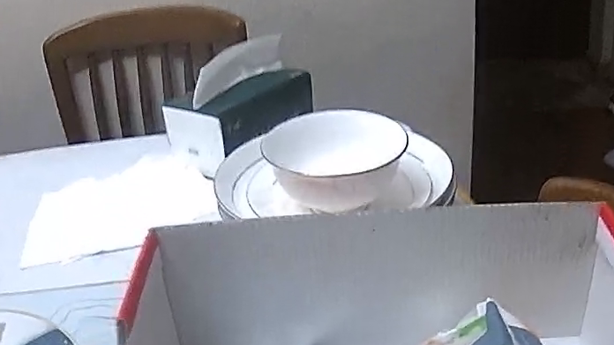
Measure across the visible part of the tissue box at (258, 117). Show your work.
Physical size ≈ 15.9 cm
Opposite edges: (171, 144), (313, 102)
Apparent size = √((313 - 171)² + (144 - 102)²) = 148 px
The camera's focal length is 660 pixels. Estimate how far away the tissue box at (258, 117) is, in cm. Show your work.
Depth = focal length × physical size / apparent size = 660 × 15.9 / 148 = 70.9 cm
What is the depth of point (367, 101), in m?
1.43
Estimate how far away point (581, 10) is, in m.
2.89
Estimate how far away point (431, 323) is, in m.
0.42
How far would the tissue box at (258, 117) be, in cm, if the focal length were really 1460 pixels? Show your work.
Depth = focal length × physical size / apparent size = 1460 × 15.9 / 148 = 156.9 cm
